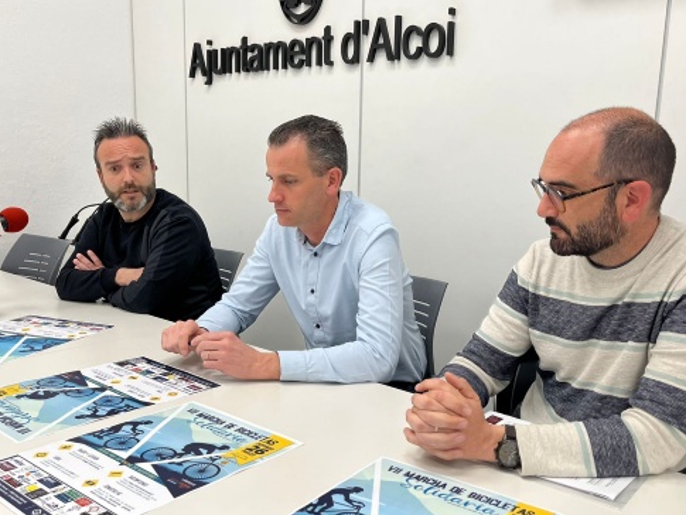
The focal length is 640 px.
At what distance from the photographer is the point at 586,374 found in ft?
4.71

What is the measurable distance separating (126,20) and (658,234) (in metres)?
3.94

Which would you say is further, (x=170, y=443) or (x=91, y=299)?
(x=91, y=299)

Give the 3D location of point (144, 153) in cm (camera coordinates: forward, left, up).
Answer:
(275, 84, 44)

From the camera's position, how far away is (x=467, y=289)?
287cm

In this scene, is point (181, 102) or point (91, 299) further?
point (181, 102)

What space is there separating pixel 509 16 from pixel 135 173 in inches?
65.0

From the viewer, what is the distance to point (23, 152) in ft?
12.8

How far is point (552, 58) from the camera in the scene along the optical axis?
8.20ft

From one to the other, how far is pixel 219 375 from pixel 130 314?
795mm

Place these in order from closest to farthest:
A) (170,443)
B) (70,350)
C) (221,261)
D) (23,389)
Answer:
1. (170,443)
2. (23,389)
3. (70,350)
4. (221,261)

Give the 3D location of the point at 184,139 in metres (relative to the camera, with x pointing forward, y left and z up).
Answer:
(4.11, 1.00, 0.75)

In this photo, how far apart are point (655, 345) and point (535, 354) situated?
1.20ft

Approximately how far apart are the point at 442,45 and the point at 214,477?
2215 mm

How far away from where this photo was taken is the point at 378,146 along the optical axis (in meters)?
3.12

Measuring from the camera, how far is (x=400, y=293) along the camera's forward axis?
6.19ft

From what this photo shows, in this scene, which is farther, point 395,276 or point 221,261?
point 221,261

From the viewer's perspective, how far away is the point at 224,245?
397 centimetres

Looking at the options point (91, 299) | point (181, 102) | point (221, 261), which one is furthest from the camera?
point (181, 102)

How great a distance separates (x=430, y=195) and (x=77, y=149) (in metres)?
2.42

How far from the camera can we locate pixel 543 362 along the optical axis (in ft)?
5.01

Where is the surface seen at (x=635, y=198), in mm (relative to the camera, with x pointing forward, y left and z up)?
(1308, -597, 119)

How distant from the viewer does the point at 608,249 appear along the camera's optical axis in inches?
54.4
